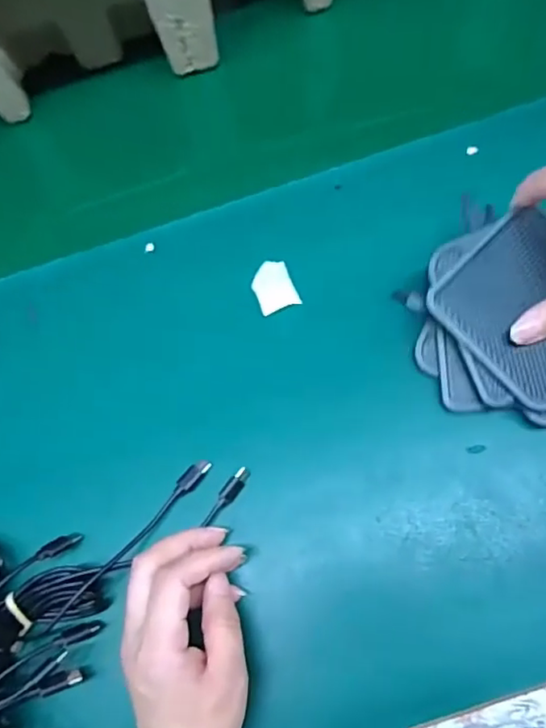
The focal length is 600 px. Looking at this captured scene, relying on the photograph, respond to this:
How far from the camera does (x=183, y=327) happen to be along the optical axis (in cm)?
41.0

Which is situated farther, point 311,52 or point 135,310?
point 311,52

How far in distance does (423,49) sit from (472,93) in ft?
0.172

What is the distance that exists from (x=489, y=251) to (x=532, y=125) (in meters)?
0.128

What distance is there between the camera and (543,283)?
13.85 inches

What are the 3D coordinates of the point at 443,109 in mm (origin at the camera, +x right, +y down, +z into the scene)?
(142, -197, 529)

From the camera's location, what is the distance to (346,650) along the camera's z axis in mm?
327

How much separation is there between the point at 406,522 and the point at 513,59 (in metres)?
0.381

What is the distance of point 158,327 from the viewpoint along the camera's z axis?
413 millimetres

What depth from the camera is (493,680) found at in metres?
0.310

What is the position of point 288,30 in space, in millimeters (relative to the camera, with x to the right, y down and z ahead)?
(15, -239, 503)

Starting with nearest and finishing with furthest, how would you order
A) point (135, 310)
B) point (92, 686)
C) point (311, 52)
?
point (92, 686)
point (135, 310)
point (311, 52)

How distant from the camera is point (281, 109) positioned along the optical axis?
53.0cm

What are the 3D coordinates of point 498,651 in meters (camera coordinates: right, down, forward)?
(0.131, 0.168, 0.314)

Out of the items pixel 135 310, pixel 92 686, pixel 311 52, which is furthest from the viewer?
pixel 311 52

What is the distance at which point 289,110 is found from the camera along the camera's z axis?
20.89 inches

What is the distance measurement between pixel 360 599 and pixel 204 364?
0.181 metres

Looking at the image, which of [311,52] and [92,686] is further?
[311,52]

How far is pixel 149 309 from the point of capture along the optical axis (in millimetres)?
415

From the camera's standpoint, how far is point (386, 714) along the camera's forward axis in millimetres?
313

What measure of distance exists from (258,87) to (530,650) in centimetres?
45.5

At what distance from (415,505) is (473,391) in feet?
0.250
